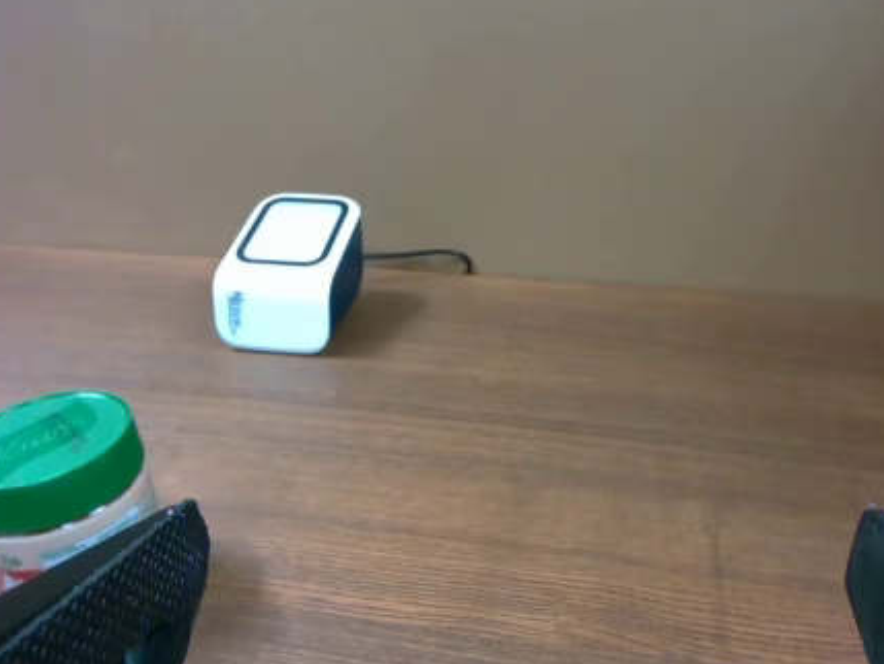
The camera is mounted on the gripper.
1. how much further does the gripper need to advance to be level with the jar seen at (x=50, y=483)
around 125 mm
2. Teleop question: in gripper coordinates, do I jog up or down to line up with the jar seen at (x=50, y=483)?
down
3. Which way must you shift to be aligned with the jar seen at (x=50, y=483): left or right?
left
